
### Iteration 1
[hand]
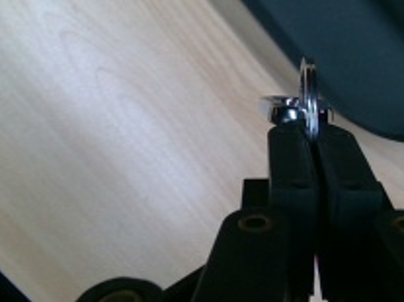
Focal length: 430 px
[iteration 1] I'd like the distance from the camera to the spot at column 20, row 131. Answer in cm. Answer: It's roughly 28.4 centimetres from the lens.

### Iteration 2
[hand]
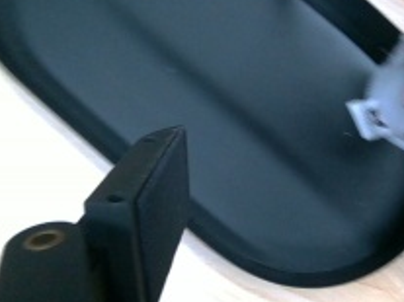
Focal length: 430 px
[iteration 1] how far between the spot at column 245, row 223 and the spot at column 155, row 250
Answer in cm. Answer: 21.9 centimetres or so.
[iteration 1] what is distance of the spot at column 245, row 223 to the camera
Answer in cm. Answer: Estimated at 7.4 centimetres.
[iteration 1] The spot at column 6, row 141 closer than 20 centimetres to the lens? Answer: no
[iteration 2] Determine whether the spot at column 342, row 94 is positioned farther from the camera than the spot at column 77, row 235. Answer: yes
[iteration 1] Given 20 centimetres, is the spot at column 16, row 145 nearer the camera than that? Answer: no
